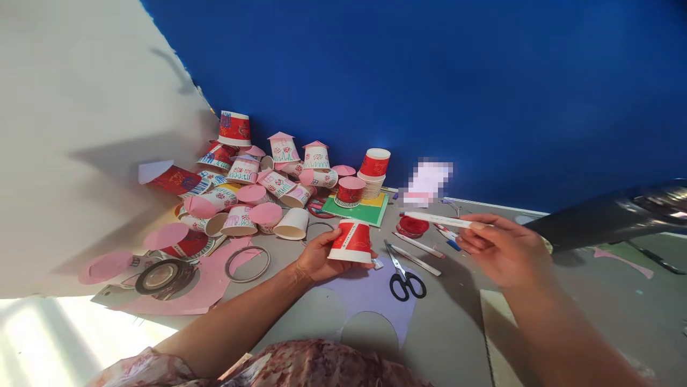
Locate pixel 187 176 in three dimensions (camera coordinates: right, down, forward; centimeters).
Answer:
(-29.8, -5.0, 34.0)

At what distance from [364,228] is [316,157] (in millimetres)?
240

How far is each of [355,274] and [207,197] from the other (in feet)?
1.17

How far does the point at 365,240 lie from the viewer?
27.8cm

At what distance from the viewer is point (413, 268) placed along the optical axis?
346 mm

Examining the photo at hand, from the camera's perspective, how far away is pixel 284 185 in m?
0.40

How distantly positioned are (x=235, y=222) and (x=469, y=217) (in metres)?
0.41

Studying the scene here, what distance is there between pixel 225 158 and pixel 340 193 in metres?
0.30

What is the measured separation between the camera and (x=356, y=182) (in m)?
0.40

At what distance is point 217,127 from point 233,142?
73mm

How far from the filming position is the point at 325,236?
282 mm

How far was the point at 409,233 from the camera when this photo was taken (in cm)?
38.8

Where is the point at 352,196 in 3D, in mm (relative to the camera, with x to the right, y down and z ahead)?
(36, 5, 417)

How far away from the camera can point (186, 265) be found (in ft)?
1.05

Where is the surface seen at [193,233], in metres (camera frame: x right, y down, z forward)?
(-0.278, 0.098, 0.330)

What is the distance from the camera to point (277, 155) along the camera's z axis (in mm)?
406

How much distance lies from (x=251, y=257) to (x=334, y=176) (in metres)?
0.30

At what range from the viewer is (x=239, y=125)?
14.91 inches
